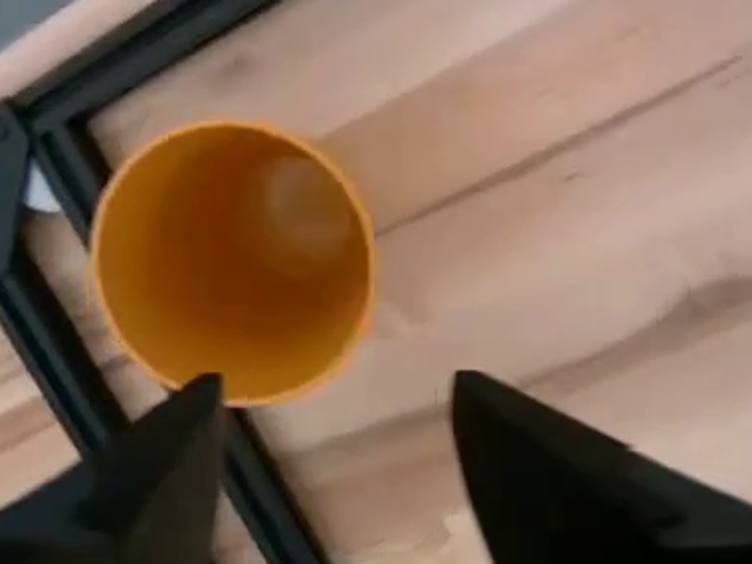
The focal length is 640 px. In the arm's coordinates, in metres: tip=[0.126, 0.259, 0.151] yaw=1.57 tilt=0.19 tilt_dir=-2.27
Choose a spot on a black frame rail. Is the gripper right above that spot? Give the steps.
Black frame rail: pixel (141, 48)
Going straight down, the gripper lands at: (359, 312)
Offset right in the picture ≈ -0.089 m
Offset up in the picture ≈ 0.081 m
Picture right, in the arm's axes = (cos(yaw), sin(yaw)) = (cos(1.57), sin(1.57)) = (0.001, 1.000)
Picture up, in the arm's axes = (-sin(yaw), cos(yaw)) = (-1.000, 0.001)
Move = offset right * picture right + offset up * picture up = -0.089 * (0.001, 1.000) + 0.081 * (-1.000, 0.001) = (-0.081, -0.089) m
New position = tip + move = (0.126, 0.259) + (-0.081, -0.089) = (0.045, 0.170) m
Length of the move = sqrt((-0.081)^2 + (-0.089)^2) = 0.120 m
Lined up (within 0.02 m)? 0.120 >= 0.02, so no
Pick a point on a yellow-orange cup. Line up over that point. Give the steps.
Yellow-orange cup: pixel (230, 254)
Going straight down, the gripper lands at: (359, 312)
Offset right in the picture ≈ -0.054 m
Offset up in the picture ≈ 0.001 m
Picture right, in the arm's axes = (cos(yaw), sin(yaw)) = (cos(1.57), sin(1.57)) = (0.001, 1.000)
Picture up, in the arm's axes = (-sin(yaw), cos(yaw)) = (-1.000, 0.001)
Move = offset right * picture right + offset up * picture up = -0.054 * (0.001, 1.000) + 0.001 * (-1.000, 0.001) = (-0.001, -0.054) m
New position = tip + move = (0.126, 0.259) + (-0.001, -0.054) = (0.125, 0.205) m
Length of the move = sqrt((-0.001)^2 + (-0.054)^2) = 0.054 m
Lined up before moving (within 0.02 m)? 0.054 >= 0.02, so no
